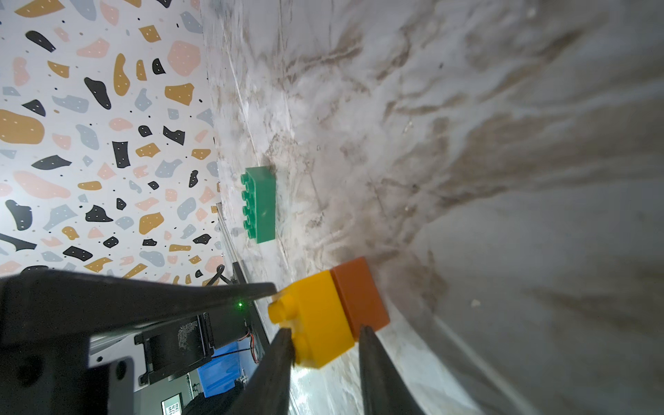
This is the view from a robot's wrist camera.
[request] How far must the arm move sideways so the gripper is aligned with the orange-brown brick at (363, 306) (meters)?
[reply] The arm's lateral step to align the jaws with the orange-brown brick at (363, 306) is 0.016m to the right.
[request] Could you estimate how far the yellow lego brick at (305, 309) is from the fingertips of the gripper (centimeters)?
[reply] Right now, the yellow lego brick at (305, 309) is 1.5cm from the gripper tips.
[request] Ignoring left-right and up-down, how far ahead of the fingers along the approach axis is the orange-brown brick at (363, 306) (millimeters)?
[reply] Along the tool axis, the orange-brown brick at (363, 306) sits beyond the tool tip by 13mm.
